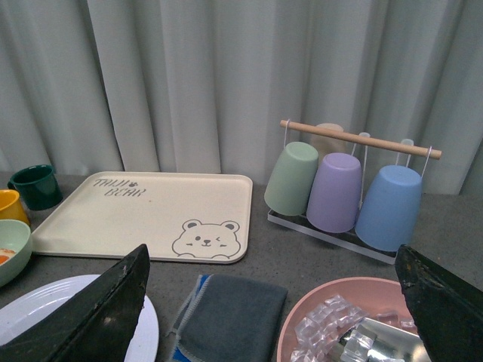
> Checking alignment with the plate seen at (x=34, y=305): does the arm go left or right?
Left.
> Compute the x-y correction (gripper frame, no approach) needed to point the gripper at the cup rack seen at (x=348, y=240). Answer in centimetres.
16.8 cm to the right and 26.0 cm down.
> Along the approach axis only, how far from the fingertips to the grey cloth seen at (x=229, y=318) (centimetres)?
~16.2 cm.
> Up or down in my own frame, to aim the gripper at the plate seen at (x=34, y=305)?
Down.
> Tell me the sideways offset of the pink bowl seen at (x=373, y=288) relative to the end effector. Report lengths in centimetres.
13.4 cm to the right.
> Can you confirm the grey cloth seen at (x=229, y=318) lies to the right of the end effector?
No.
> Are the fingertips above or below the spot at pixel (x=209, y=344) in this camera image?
Above.
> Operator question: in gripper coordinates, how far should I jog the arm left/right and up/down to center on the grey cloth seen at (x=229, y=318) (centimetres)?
2.4 cm to the left and 25.9 cm down.
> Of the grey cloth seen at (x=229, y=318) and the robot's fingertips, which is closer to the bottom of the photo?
The grey cloth seen at (x=229, y=318).
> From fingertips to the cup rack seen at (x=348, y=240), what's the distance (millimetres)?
~437 mm.
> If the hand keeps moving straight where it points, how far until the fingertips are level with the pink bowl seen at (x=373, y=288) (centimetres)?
~14.8 cm.
